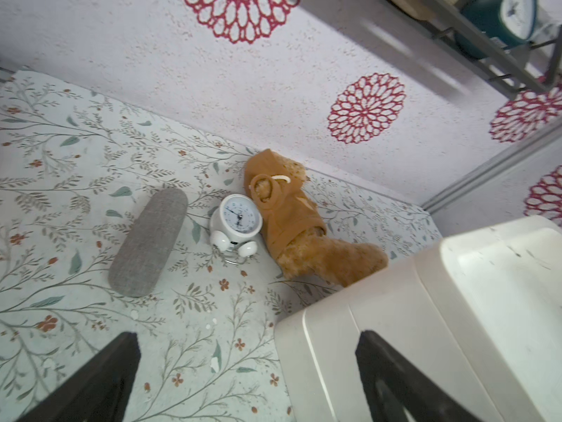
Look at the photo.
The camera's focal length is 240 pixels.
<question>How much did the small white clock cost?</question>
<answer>The price of the clock cannot be determined from the photo.</answer>
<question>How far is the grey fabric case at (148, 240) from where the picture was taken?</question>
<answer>28.9cm</answer>
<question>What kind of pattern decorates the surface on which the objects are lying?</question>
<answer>Leafy vines with small flowers</answer>
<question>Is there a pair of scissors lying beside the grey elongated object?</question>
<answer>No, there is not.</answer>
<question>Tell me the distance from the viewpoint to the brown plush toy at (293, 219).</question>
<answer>39.4cm</answer>
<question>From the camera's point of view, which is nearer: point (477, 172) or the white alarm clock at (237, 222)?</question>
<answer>the white alarm clock at (237, 222)</answer>
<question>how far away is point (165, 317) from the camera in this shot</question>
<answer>28.7cm</answer>
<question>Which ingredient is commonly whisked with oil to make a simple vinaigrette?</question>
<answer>Vinegar</answer>
